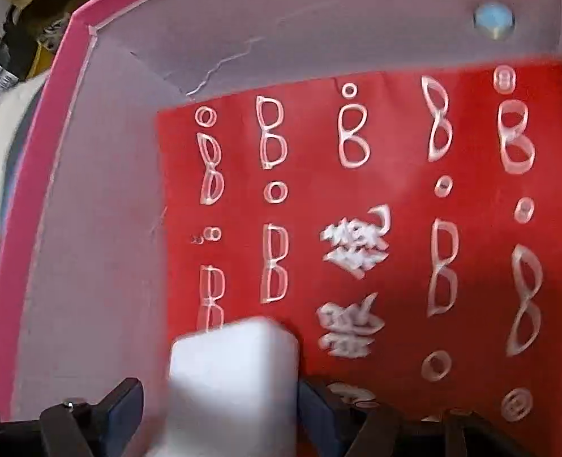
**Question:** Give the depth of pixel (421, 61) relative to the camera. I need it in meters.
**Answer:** about 0.183 m

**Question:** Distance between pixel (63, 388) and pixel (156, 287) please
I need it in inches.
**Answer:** about 2.7 in

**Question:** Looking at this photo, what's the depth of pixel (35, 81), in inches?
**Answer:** about 16.0 in

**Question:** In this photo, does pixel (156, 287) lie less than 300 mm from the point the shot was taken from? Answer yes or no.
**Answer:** yes

